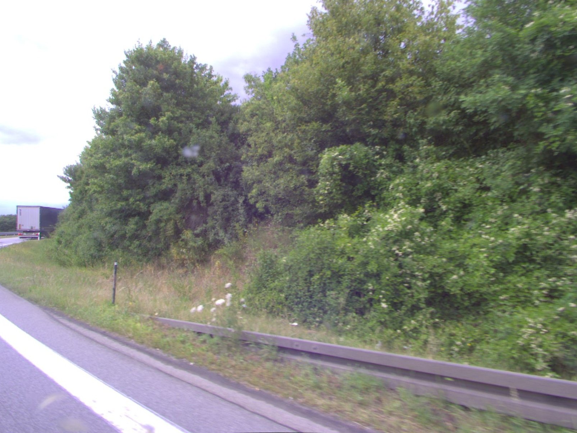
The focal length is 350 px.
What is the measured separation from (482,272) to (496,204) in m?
1.32

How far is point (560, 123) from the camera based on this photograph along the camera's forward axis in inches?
203

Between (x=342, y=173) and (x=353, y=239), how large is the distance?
159 cm

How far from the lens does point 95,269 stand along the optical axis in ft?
45.9

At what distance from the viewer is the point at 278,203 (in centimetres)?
1179

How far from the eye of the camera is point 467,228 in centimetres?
682

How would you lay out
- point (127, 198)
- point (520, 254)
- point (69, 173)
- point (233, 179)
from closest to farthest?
1. point (520, 254)
2. point (233, 179)
3. point (127, 198)
4. point (69, 173)

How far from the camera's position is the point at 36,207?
42.7 m

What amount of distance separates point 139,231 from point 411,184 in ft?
35.3

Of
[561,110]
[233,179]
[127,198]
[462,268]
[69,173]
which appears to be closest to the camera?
[561,110]

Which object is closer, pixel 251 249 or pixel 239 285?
pixel 239 285

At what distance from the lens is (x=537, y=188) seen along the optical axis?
565 centimetres

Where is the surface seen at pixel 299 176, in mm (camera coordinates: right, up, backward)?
(329, 1196, -11116)

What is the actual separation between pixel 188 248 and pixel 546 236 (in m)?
9.82

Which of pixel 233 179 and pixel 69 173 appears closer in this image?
pixel 233 179

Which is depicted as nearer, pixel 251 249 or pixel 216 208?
pixel 251 249

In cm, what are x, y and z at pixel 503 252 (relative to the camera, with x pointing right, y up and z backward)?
(339, -55, -568)

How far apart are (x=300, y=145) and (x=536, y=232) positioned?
226 inches

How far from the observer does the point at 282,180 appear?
1147 centimetres

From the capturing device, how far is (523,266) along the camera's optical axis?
5606 mm

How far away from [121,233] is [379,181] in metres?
10.1

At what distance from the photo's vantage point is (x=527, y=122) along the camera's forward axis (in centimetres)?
586

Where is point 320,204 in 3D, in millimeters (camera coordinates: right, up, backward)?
(816, 302, -9334)
